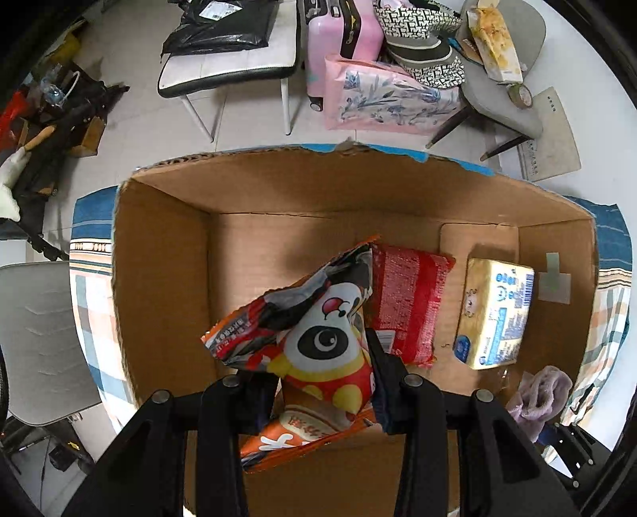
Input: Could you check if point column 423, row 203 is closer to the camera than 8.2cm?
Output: no
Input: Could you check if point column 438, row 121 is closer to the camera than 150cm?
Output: yes
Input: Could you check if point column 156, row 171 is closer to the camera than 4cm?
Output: no
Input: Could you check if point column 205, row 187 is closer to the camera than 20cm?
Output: yes
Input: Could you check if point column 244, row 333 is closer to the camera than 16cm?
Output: yes
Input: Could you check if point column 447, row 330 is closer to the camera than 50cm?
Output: yes
